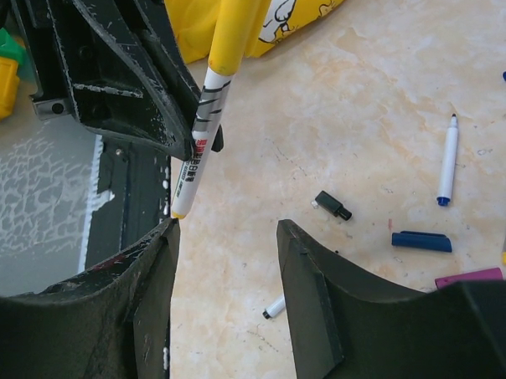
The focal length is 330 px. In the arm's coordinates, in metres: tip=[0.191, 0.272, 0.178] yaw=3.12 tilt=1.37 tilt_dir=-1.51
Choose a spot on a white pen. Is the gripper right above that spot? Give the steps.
White pen: at (451, 145)
Going straight down, the gripper lands at: (305, 285)
Offset right in the image ≈ 0.139 m
Offset up in the image ≈ 0.103 m
Image right, in the arm's axes = (cos(yaw), sin(yaw)) = (cos(3.12), sin(3.12)) = (-1.000, 0.022)
Image up, in the arm's axes = (-sin(yaw), cos(yaw)) = (-0.022, -1.000)
Move = offset right × image right + offset up × image up = 0.139 × (-1.000, 0.022) + 0.103 × (-0.022, -1.000) = (-0.141, -0.100) m
Target = tip + move = (0.191, 0.272) + (-0.141, -0.100) = (0.050, 0.172) m
Distance to move = √((-0.141)² + (-0.100)²) = 0.173 m
Lined up (within 0.02 m)? 0.173 ≥ 0.02, so no
